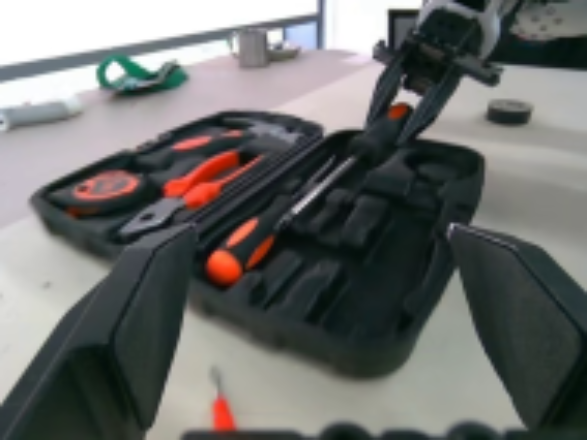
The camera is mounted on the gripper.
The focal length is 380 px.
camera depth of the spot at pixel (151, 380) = 71mm
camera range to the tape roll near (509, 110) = 446mm
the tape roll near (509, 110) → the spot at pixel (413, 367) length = 394mm
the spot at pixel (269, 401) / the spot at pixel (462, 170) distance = 238mm
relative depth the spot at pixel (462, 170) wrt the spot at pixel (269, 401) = 144mm
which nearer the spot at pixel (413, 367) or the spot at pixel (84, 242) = the spot at pixel (413, 367)
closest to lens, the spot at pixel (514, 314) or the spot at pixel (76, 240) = the spot at pixel (514, 314)
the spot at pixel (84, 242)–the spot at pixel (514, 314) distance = 240mm
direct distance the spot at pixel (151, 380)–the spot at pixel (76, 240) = 205mm
